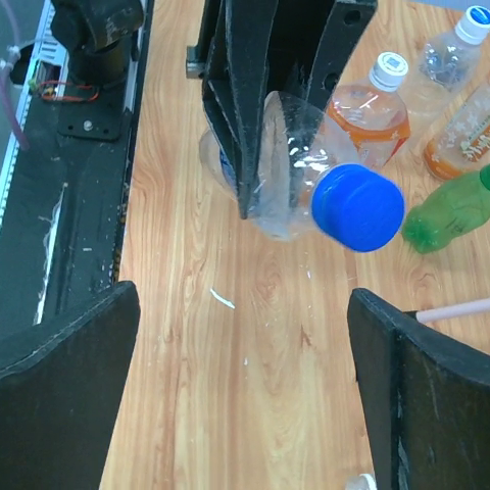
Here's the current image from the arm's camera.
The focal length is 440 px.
If a zoomed-in crop is centered on the green bottle seen at (456, 209) and I want it on the cap seen at (357, 199) instead, which way do I slide the crop, right or left?
left
With a close-up lens at one fixed working distance, which of the green bottle seen at (456, 209) or the cap seen at (357, 199) would take less scanning to image completely?
the cap
After setting the jaws for the green bottle seen at (456, 209) and then reaching for the cap seen at (357, 199), is the jaw gap too wide or too narrow?
too wide
From which side of the photo should a sideways-moving cover start so that the cap seen at (357, 199) stays visible longer than the green bottle seen at (456, 209), left or right?
right
Would `dist(the green bottle seen at (456, 209)) > dist(the cap seen at (357, 199))` evaluate to true, with dist measured from the camera?
yes
